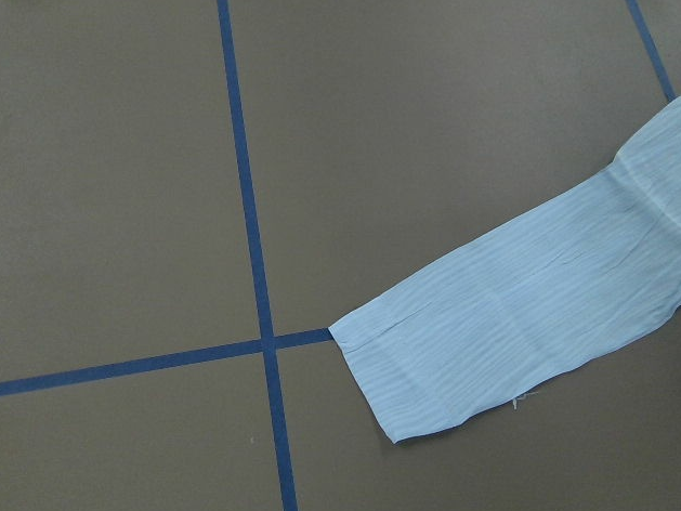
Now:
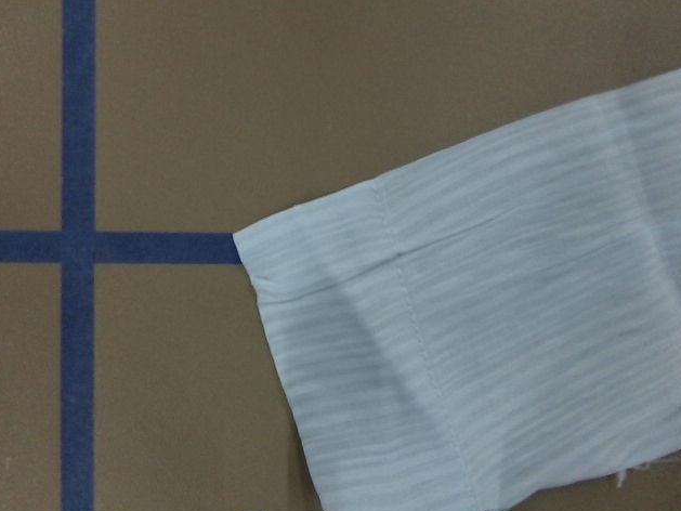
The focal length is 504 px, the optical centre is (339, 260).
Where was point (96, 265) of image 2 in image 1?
[277, 350]
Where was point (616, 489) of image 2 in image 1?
[514, 411]
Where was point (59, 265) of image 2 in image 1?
[262, 353]
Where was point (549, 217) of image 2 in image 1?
[453, 298]
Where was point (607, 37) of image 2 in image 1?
[460, 223]
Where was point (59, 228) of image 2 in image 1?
[259, 337]
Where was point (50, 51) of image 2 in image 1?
[247, 270]
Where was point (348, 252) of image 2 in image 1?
[375, 326]
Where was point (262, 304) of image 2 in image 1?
[345, 353]
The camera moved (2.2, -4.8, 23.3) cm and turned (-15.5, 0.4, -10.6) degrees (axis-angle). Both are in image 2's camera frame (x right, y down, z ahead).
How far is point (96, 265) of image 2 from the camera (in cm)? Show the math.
Match in image 1: (277, 350)
Lens distortion: small
With the camera's turn undone = (277, 350) rotated by (15.5, -0.4, 10.6) degrees = (271, 200)
Disparity in x = 271 - 96 = 175 px
Pixels from centre = 271 - 339 = -68 px
Depth = (focal length * move right - pixels from centre * move ahead) / disparity = (504 * 2.2 - (-68) * 23.3) / 175 = (1108.8 - (-1584.4)) / 175 = 2693.2 / 175 = 15.4 cm
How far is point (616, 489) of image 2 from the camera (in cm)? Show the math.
Match in image 1: (514, 411)
Lens distortion: small
With the camera's turn undone = (514, 411) rotated by (15.5, -0.4, 10.6) degrees = (485, 298)
Disparity in y = 298 - 489 = -191 px
Pixels from centre = 298 - 260 = 38 px
Depth = (focal length * move down - pixels from centre * move ahead) / disparity = (504 * (-4.8) - 38 * 23.3) / (-191) = (-2419.2 - 885.4) / (-191) = -3304.6 / (-191) = 17.3 cm
